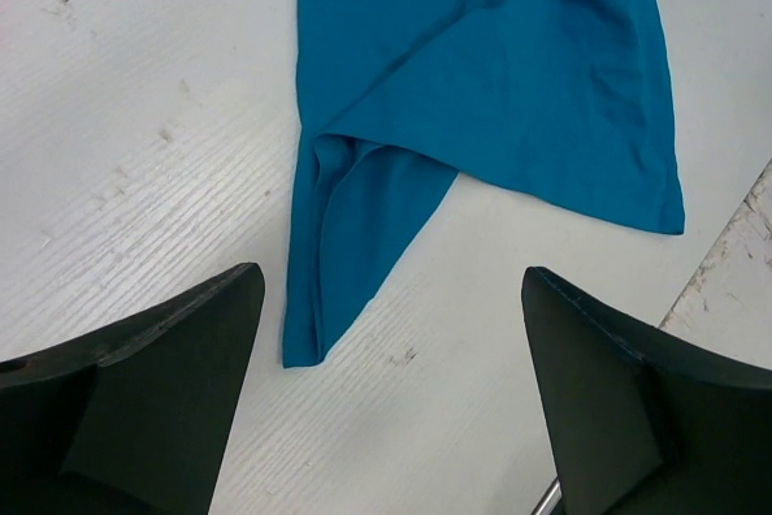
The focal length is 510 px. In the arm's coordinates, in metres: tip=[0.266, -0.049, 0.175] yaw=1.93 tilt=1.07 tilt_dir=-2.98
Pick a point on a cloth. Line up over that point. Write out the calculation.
Cloth: pixel (481, 38)
Where the gripper would land: (311, 287)
Gap right in the image: about 0.095 m
Gap up in the image: about 0.154 m
Image right, in the arm's axes = (cos(yaw), sin(yaw)) = (cos(1.93), sin(1.93)) = (-0.352, 0.936)
Image up, in the arm's axes = (-sin(yaw), cos(yaw)) = (-0.936, -0.352)
Move = gap right * image right + gap up * image up = 0.095 * (-0.352, 0.936) + 0.154 * (-0.936, -0.352) = (-0.178, 0.035) m
New position = tip + move = (0.266, -0.049) + (-0.178, 0.035) = (0.088, -0.014) m
Distance to move = sqrt((-0.178)^2 + 0.035^2) = 0.181 m
Lined up to begin with (within 0.02 m)? 0.181 >= 0.02, so no
